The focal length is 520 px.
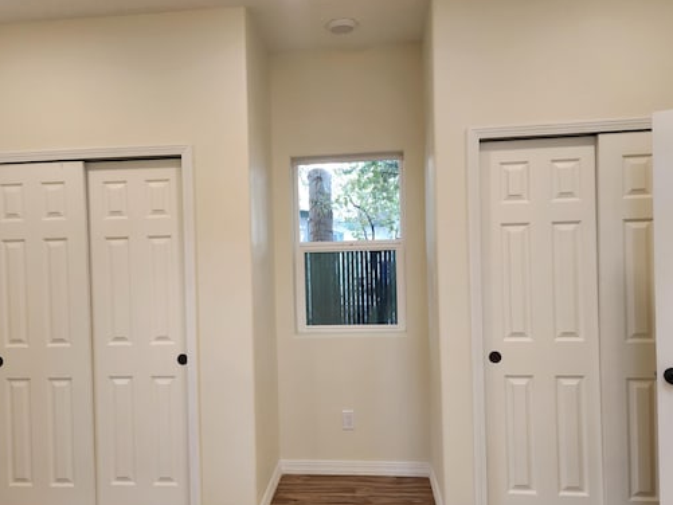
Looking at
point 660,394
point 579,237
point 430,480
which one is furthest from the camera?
point 430,480

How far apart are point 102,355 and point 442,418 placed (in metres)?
1.88

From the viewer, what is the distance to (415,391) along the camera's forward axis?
349cm

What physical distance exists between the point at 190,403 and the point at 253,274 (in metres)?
0.78

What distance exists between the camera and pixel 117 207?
2838 millimetres

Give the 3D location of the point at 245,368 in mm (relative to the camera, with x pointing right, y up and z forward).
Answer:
(-496, -628, 2789)

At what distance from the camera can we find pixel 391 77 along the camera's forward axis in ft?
11.4

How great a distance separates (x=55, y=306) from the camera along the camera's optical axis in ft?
9.22

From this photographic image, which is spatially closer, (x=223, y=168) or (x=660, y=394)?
(x=660, y=394)

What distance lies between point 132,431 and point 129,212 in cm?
122

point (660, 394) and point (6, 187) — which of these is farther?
point (6, 187)

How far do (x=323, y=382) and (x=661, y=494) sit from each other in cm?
191

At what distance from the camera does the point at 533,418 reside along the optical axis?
2736 mm

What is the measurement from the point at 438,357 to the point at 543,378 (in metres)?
0.52

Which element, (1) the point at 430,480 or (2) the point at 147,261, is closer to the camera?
(2) the point at 147,261

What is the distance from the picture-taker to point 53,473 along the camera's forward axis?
9.22ft

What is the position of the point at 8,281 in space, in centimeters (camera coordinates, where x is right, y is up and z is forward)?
(-185, -16, 282)

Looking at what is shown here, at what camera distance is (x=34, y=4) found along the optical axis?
264 cm

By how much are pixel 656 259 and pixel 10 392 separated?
331 centimetres

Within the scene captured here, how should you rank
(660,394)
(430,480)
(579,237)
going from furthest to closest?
(430,480) > (579,237) > (660,394)

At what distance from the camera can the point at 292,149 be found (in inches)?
139

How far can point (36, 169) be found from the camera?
2812 millimetres

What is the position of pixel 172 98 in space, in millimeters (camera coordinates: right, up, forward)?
(-893, 835, 2807)
